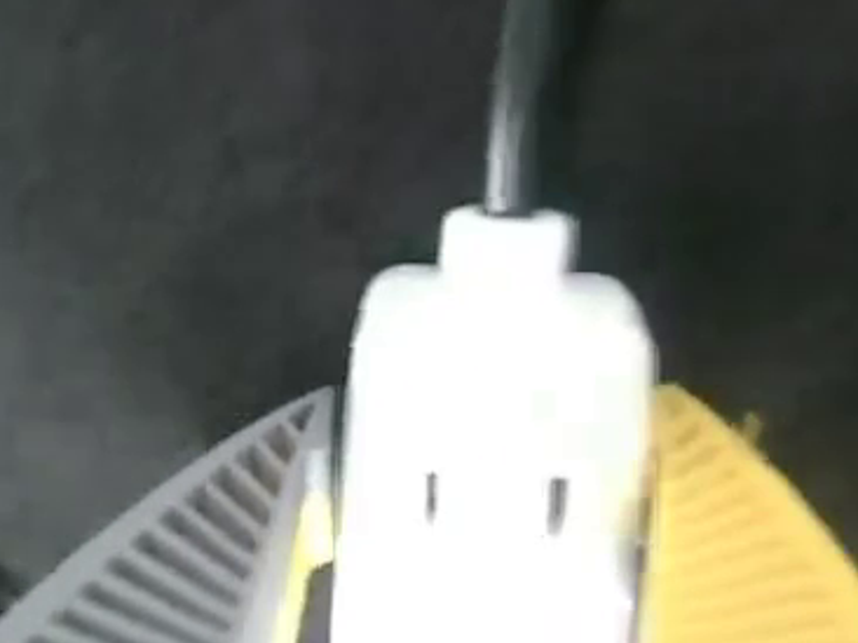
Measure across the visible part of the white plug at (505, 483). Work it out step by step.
Real size ≈ 3.0 cm
Edges: (343, 472), (638, 492)
Size in pixels = √((638 - 343)² + (492 - 472)²) = 296 px
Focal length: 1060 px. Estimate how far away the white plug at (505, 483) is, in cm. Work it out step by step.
Distance from the camera = focal length × real size / size in pixels = 1060 × 3.0 / 296 = 10.7 cm
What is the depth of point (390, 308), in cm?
10.8
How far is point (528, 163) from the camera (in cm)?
11.2
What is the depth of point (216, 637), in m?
0.089
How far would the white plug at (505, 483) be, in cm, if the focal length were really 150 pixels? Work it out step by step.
Distance from the camera = focal length × real size / size in pixels = 150 × 3.0 / 296 = 1.5 cm
